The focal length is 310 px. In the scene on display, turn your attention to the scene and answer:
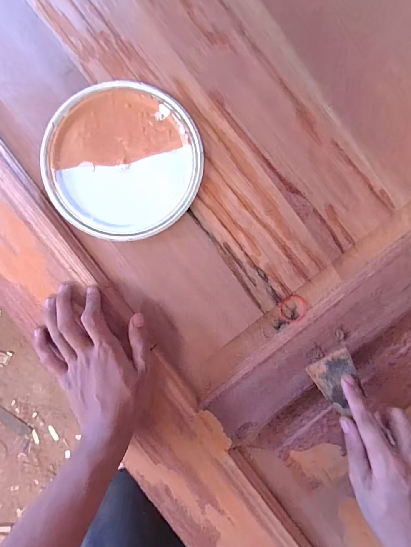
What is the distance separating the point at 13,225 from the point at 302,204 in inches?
13.21

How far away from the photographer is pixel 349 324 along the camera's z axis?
0.36 metres

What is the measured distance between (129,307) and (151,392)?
0.10m

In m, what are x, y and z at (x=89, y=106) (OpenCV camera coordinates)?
(-0.134, -0.193, 0.359)

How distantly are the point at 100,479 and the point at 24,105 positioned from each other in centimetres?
41.1

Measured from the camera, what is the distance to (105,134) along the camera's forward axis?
0.36 meters

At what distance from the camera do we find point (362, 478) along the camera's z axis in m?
0.31

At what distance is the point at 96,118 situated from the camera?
0.36 meters

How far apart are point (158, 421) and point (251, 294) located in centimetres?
18.1

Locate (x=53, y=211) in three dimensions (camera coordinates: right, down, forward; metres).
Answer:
(-0.176, -0.072, 0.359)

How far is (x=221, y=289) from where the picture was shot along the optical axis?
36.6cm

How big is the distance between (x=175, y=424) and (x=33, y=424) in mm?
1175

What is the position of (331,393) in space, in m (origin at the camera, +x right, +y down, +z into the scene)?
(0.139, 0.132, 0.343)

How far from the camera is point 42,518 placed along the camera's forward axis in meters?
0.24

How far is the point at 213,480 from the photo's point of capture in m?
0.36

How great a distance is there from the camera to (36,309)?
0.35 metres

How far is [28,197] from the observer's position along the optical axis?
357 mm

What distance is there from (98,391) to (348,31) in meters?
0.51
